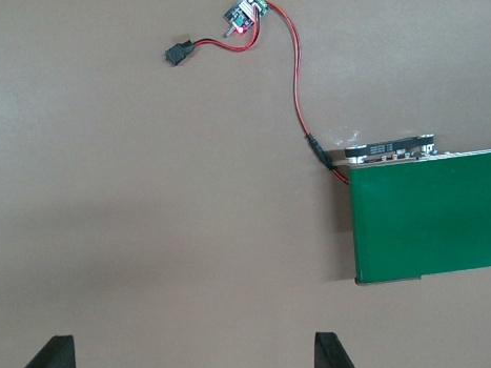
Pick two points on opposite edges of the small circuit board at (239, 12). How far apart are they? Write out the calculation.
Real size ≈ 3.3 cm
Edges: (233, 6), (252, 24)
Size in pixels = √((252 - 233)² + (24 - 6)²) = 26 px
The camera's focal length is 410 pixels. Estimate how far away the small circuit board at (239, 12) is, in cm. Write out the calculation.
Distance from the camera = focal length × real size / size in pixels = 410 × 3.3 / 26 = 52.0 cm
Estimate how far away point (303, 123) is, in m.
0.56
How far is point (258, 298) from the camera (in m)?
0.60
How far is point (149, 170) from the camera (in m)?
0.57
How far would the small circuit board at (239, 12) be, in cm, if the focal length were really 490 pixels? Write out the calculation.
Distance from the camera = focal length × real size / size in pixels = 490 × 3.3 / 26 = 62.2 cm
